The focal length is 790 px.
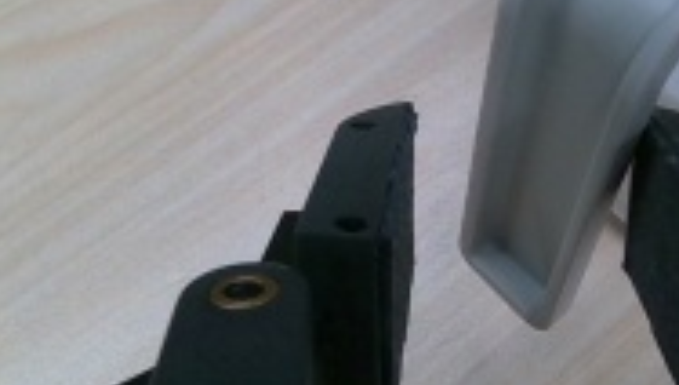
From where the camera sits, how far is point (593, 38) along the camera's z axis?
0.264 feet

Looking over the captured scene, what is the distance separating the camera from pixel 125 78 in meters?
0.200

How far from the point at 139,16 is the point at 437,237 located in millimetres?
100

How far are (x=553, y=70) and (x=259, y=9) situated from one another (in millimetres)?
134

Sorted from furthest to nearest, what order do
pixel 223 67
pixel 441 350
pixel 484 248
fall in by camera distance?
1. pixel 223 67
2. pixel 441 350
3. pixel 484 248

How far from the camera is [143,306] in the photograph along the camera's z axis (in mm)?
166

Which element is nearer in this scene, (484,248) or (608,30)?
(608,30)

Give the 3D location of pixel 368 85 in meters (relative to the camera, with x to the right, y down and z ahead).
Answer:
(0.008, -0.026, 0.191)

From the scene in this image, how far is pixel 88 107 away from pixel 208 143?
0.102 feet

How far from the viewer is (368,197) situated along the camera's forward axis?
8.6cm

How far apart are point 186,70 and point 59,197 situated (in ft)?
0.138

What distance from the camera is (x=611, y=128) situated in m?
0.084

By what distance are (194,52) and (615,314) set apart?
11.9 cm

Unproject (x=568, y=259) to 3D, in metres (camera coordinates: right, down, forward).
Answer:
(0.030, 0.009, 0.101)

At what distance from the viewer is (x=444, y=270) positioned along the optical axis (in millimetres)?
162

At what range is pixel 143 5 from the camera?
213mm

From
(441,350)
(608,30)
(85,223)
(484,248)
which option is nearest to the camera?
(608,30)

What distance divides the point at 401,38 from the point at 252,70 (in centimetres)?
3.8

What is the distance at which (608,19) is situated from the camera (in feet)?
0.258

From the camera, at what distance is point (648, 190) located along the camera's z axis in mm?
96

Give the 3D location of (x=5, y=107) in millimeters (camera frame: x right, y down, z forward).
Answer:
(-77, -20, 197)

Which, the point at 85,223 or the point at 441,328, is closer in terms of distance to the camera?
the point at 441,328
